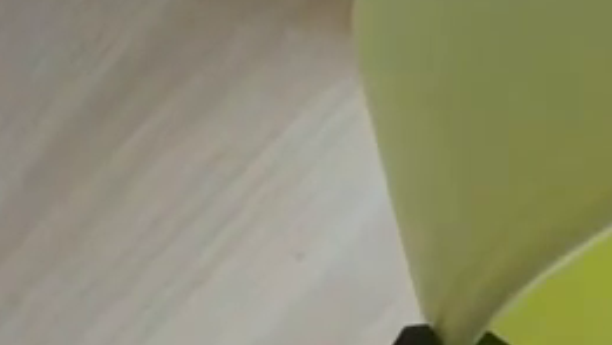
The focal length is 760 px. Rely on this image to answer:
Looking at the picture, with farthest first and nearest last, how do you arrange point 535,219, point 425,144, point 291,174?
point 291,174 → point 425,144 → point 535,219

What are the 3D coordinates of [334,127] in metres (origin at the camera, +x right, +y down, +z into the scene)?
(0.007, -0.011, 0.187)

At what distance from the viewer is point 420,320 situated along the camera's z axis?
9.61 inches

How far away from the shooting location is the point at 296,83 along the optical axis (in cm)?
17.7

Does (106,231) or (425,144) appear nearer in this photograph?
(425,144)

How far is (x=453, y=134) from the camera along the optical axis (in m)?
0.101

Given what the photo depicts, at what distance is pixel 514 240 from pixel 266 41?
9.5cm

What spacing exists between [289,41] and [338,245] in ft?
0.209

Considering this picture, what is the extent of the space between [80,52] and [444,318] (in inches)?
3.64

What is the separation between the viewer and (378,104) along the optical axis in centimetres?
12.6

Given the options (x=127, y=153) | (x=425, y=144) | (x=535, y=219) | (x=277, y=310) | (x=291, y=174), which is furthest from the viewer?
(x=277, y=310)

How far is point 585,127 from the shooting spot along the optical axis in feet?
0.279

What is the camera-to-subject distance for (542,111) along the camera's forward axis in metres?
0.090

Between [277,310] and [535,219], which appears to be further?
[277,310]

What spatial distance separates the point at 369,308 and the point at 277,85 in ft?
0.282

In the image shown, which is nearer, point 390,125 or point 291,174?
point 390,125

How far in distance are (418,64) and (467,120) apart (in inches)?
0.69

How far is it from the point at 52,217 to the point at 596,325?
11.3 cm

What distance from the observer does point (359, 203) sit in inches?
8.07

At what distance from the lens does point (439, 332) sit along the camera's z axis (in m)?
0.095

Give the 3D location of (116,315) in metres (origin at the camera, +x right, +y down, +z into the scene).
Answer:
(-0.045, 0.035, 0.188)

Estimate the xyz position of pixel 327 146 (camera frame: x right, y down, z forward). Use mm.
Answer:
(6, -6, 190)

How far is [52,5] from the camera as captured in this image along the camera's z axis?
0.145 m
